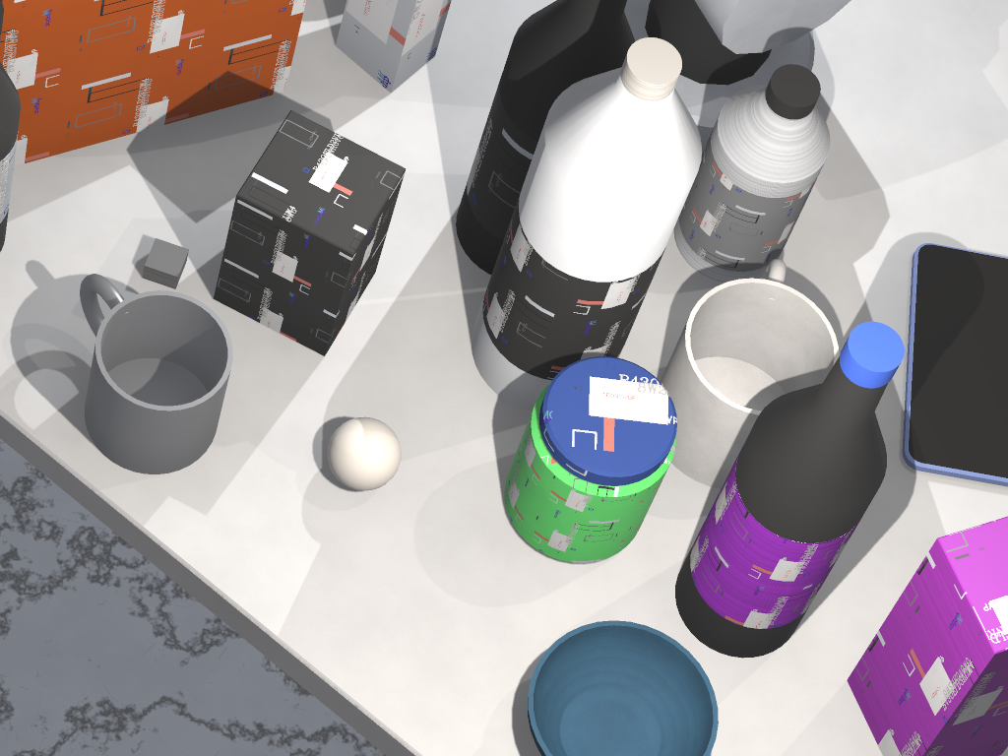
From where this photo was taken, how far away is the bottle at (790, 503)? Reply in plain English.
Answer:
About 1.93 m from the camera.
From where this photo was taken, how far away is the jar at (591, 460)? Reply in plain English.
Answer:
About 2.01 m from the camera.
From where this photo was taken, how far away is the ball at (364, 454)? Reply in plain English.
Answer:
About 2.07 m from the camera.
